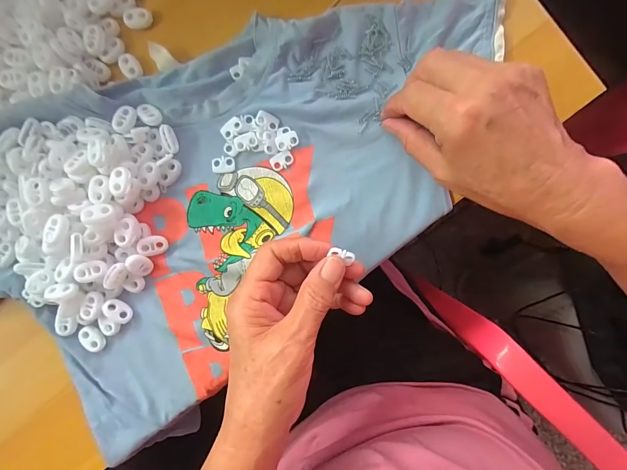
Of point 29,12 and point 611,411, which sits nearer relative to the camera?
point 29,12

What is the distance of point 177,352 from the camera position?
0.886 ft

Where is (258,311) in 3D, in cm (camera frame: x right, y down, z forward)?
(-3.5, 4.8, 20.8)

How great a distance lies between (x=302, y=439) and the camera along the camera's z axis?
337 millimetres

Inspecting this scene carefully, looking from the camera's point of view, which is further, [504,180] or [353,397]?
[353,397]

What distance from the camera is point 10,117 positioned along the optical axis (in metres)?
0.25

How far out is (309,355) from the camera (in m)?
0.20

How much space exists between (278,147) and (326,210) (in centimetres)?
6.5

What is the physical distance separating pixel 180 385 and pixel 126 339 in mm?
58

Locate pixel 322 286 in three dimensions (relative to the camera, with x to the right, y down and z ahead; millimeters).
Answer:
(6, 33, 214)

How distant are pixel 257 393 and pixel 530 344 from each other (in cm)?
57.0

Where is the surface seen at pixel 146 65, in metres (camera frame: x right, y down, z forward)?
(-0.137, -0.139, 0.271)

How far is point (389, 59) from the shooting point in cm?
26.8

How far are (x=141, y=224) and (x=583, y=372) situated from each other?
638mm

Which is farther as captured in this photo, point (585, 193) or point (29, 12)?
point (29, 12)

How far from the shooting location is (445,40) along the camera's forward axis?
0.876 ft

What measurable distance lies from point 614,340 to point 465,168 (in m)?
0.49

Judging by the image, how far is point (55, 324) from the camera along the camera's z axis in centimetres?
26.2

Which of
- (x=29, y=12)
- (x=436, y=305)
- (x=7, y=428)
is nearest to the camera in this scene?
(x=29, y=12)

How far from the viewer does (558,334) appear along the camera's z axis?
0.53m

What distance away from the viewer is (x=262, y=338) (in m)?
0.20

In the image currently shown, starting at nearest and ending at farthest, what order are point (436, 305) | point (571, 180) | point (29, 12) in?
1. point (571, 180)
2. point (29, 12)
3. point (436, 305)

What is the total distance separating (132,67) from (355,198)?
0.21 m
